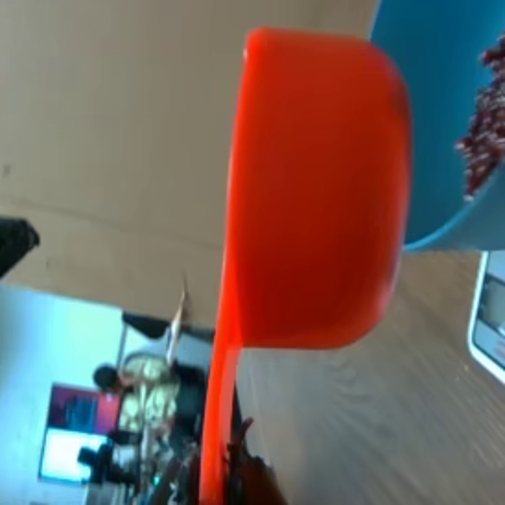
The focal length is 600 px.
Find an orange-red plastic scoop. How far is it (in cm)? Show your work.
Location: (321, 128)
Edge pixels: (224, 280), (389, 296)
Size in pixels = sqrt((389 - 224)^2 + (296 - 280)^2) = 166 px
True size: about 2.8 cm
Distance from the camera = focal length * true size / size in pixels = 600 * 2.8 / 166 = 10.1 cm
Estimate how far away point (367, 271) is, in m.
0.096
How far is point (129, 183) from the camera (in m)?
1.034
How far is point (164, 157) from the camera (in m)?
1.017
